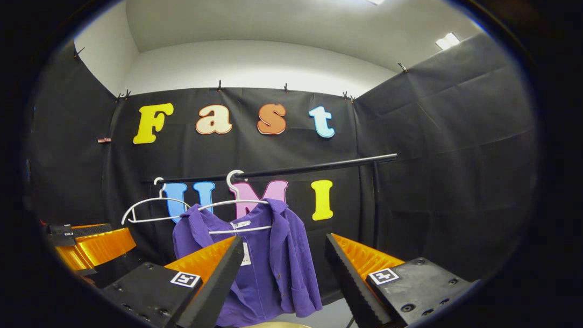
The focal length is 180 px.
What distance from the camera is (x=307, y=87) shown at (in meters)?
1.333

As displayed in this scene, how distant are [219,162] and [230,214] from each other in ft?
1.096

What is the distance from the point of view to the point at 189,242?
32.7cm

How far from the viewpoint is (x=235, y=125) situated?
3.290 ft

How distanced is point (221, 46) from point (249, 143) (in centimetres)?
164.4

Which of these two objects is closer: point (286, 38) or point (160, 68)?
point (160, 68)

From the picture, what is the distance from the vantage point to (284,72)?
5.356 feet

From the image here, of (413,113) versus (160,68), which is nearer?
(413,113)

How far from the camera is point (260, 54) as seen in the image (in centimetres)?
161.6

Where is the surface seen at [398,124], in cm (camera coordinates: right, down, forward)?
(77.2, -31.1, 103.6)

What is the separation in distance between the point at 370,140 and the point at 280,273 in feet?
3.861

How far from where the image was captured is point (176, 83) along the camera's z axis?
1213mm

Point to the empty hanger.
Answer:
(142, 208)

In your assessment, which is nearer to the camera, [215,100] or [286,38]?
[215,100]

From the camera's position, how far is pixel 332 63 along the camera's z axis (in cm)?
197.8

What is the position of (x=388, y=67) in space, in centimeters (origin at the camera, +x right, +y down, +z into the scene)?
(191.6, -206.9, 242.7)

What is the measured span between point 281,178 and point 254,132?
1.202 feet

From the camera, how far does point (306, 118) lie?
1.194 meters
